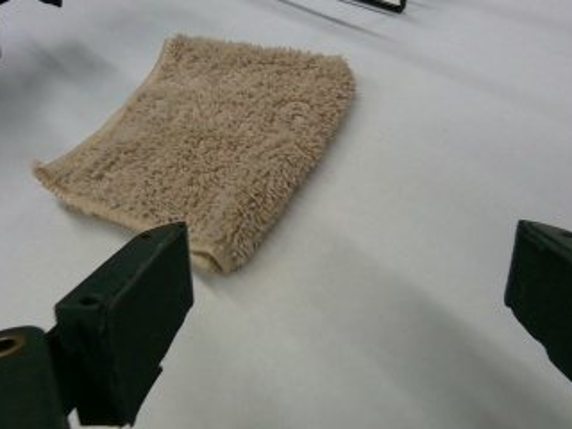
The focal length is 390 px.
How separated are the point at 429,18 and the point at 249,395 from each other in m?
0.232

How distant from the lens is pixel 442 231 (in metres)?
0.151

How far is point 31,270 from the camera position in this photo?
19.7 centimetres

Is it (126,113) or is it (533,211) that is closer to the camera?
(533,211)

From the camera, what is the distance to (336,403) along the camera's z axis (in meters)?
0.126

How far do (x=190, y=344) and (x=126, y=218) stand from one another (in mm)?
67

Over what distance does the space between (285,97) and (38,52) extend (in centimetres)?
26.7

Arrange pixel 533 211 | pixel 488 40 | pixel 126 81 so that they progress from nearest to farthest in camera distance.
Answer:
pixel 533 211
pixel 488 40
pixel 126 81

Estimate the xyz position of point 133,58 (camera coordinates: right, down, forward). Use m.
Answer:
(-0.113, -0.117, 0.297)

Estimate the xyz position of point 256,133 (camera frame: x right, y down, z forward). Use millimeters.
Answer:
(-14, -40, 192)

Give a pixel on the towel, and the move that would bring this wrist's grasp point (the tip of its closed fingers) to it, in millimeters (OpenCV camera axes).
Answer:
(213, 151), offset (-51, -37, 78)

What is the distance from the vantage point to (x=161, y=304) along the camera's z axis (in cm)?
8.3

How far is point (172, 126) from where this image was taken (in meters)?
0.204

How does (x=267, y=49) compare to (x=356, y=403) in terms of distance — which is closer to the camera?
(x=356, y=403)

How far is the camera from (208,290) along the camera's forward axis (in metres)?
0.164

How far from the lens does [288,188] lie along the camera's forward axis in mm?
173

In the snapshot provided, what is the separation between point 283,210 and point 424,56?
4.93 inches

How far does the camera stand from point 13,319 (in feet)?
0.598
